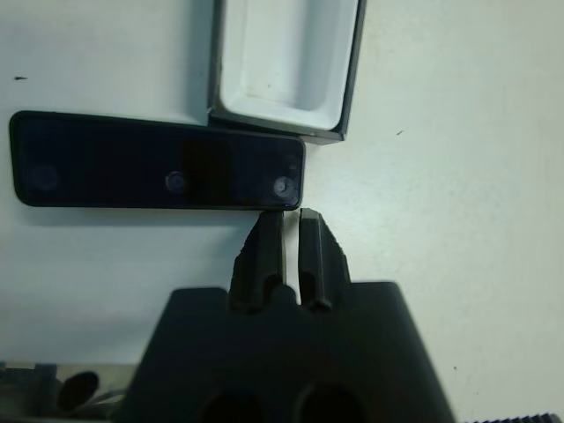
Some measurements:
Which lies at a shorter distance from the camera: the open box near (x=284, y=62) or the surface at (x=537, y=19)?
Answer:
The open box near (x=284, y=62).
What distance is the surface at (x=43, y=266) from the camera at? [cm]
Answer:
It's about 9.0 centimeters away.
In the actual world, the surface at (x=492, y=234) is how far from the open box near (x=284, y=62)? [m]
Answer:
Around 0.139 meters.
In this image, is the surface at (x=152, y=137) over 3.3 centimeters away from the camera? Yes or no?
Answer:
Yes.
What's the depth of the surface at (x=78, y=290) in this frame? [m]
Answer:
Around 0.095 meters.
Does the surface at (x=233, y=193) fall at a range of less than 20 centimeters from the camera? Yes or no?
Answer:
Yes.
